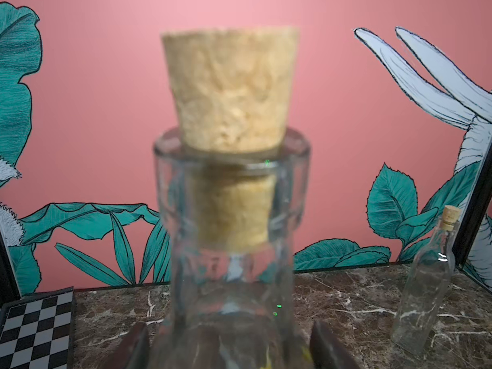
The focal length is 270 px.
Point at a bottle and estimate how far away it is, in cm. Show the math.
Location: (433, 265)
Opposite edges: (403, 348), (455, 207)
Span in the image = √((455 - 403)² + (348 - 207)²) = 150 px
Actual span ≈ 27.5 cm
Distance = focal length × actual span / span in the image = 270 × 27.5 / 150 = 49.5 cm
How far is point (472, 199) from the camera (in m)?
0.757
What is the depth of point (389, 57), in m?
0.605
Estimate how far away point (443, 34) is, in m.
0.603
